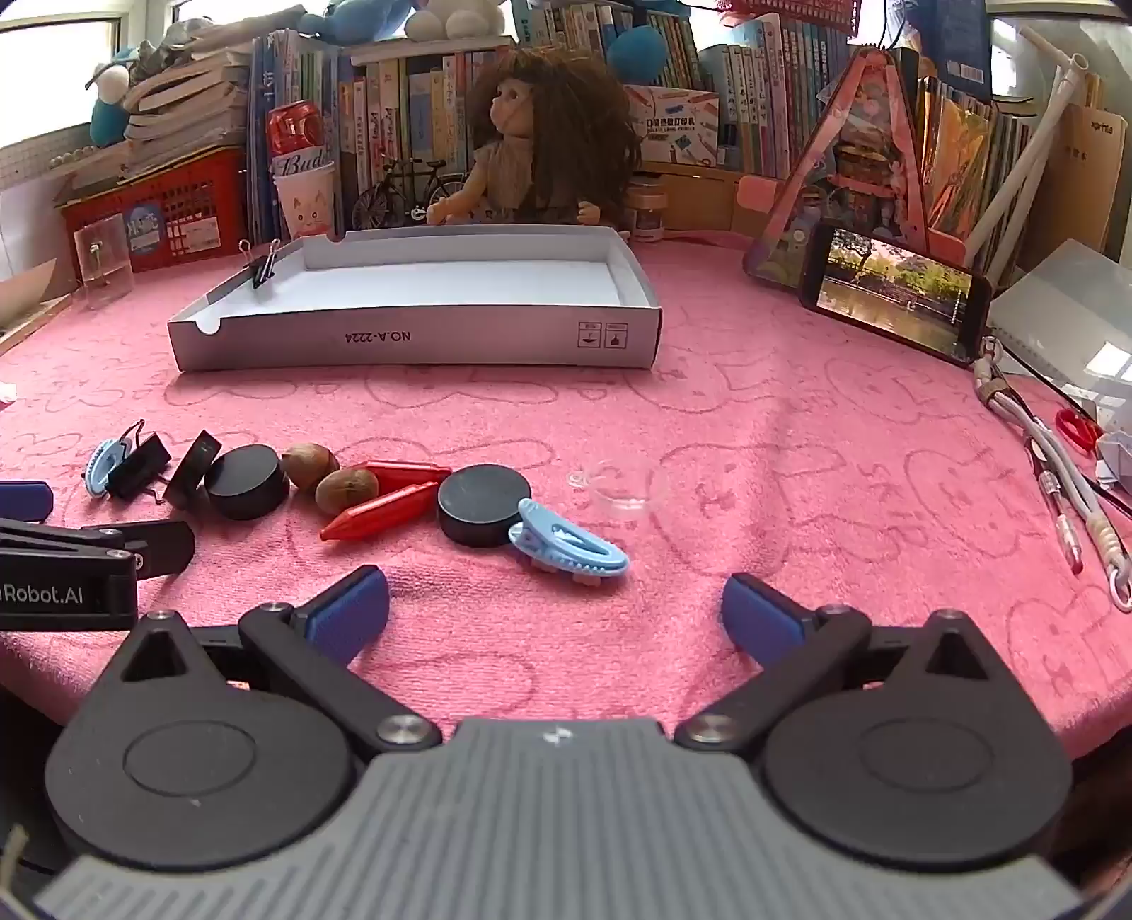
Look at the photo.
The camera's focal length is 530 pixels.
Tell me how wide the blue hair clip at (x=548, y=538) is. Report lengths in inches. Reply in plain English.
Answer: I'd say 0.6 in.
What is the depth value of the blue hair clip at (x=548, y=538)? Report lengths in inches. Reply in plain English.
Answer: It's 6.3 in away.
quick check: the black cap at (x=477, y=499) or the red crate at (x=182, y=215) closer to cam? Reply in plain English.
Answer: That's the black cap.
